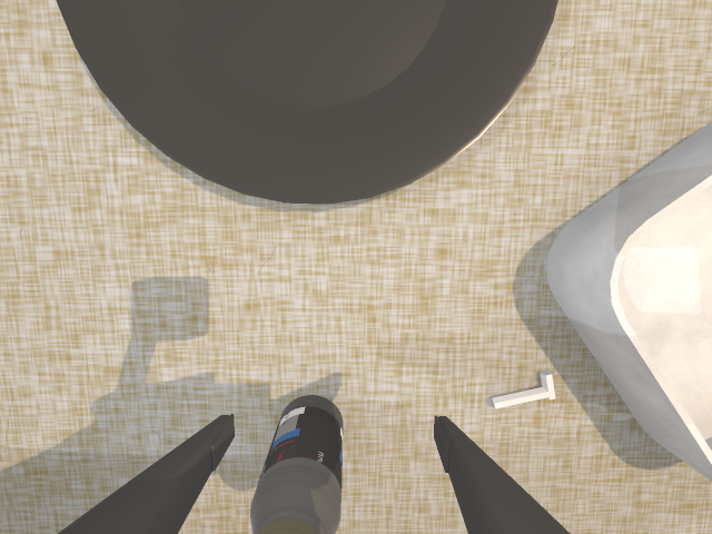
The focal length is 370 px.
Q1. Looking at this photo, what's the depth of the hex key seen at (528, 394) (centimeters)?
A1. 23.7 cm

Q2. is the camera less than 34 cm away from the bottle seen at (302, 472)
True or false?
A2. True

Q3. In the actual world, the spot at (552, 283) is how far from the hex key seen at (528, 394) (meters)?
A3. 0.074 m

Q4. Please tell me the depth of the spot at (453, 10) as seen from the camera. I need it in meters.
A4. 0.205 m

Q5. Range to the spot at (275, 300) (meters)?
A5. 0.231 m

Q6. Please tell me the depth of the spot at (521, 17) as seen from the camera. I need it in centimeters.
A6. 19.7 cm

